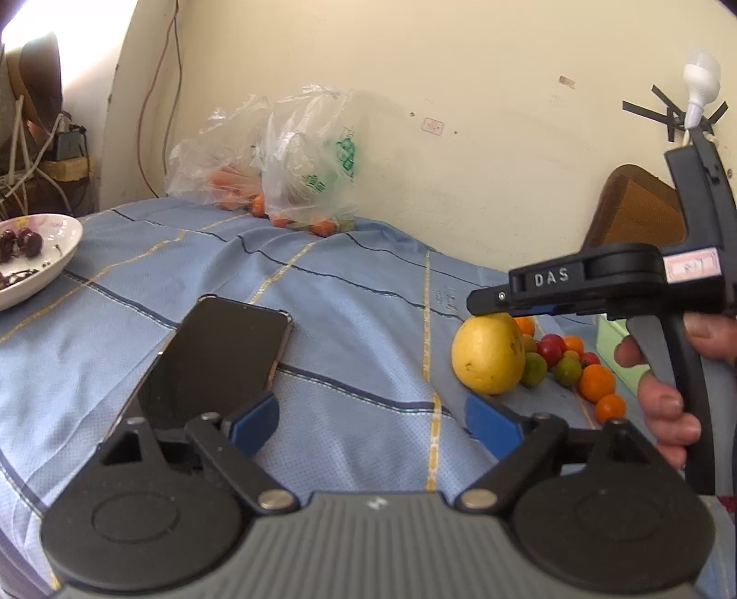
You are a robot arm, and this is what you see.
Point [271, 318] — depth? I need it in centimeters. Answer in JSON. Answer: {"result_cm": 25.4}
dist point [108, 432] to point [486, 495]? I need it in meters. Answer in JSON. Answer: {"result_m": 0.184}
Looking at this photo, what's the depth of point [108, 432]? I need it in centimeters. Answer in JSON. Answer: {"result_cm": 13.4}
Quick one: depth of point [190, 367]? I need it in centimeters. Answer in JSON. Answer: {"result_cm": 18.8}
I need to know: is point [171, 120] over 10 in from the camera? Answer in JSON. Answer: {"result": true}
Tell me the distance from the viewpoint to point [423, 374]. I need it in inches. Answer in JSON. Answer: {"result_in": 10.3}
